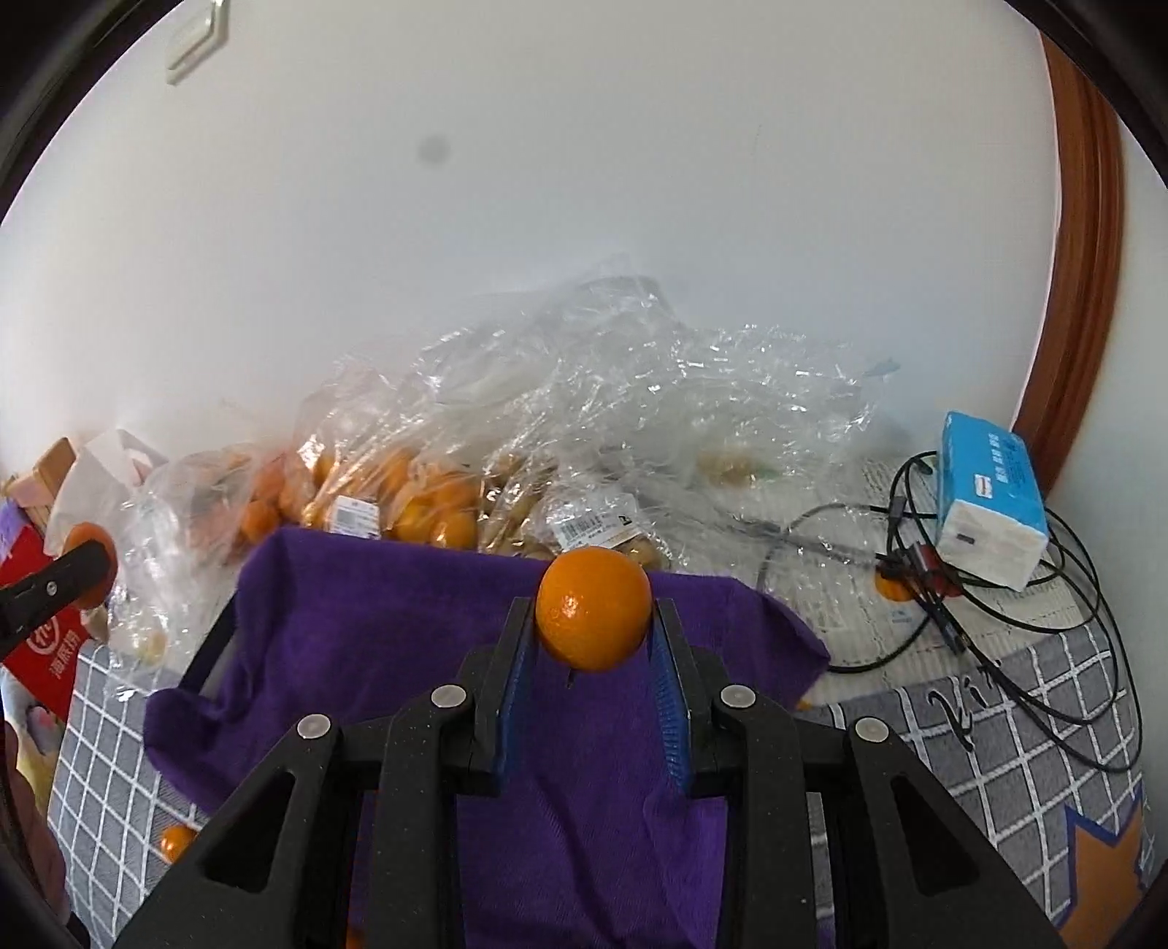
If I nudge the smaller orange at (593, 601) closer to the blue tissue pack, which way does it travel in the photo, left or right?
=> Right.
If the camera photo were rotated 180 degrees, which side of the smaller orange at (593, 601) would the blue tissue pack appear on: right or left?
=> Left.
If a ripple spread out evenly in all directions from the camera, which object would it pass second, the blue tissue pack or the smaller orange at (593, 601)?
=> The blue tissue pack.
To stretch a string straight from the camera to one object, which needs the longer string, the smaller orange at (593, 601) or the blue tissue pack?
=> The blue tissue pack.
